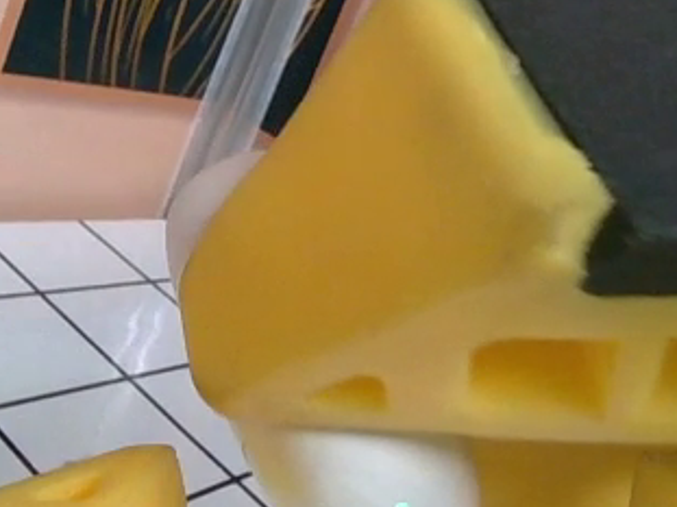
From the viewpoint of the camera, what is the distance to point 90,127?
0.713 m

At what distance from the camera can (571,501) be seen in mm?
98

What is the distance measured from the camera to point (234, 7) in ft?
2.501

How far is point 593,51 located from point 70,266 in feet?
2.068

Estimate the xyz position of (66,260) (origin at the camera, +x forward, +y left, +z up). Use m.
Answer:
(0.657, 0.202, -0.004)

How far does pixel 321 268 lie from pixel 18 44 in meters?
0.616

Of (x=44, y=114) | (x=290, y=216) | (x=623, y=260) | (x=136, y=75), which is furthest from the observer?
(x=136, y=75)

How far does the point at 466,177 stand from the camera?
60 millimetres

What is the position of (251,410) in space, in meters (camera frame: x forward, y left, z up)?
(0.076, 0.007, -0.013)

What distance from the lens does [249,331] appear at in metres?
0.075

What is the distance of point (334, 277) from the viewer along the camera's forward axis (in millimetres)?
68

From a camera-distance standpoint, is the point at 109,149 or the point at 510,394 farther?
the point at 109,149

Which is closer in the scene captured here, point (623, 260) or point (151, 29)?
point (623, 260)

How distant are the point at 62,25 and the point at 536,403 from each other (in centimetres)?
64.2

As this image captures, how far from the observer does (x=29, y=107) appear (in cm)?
65.8

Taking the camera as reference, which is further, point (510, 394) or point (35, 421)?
point (35, 421)

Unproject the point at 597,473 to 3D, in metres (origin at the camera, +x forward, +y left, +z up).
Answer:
(0.097, -0.029, -0.025)

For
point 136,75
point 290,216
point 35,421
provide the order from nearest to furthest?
point 290,216
point 35,421
point 136,75

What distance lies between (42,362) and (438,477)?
48.9 cm

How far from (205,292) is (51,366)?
0.482 m

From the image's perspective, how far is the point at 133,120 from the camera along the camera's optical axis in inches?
29.30

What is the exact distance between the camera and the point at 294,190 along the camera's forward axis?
0.074m
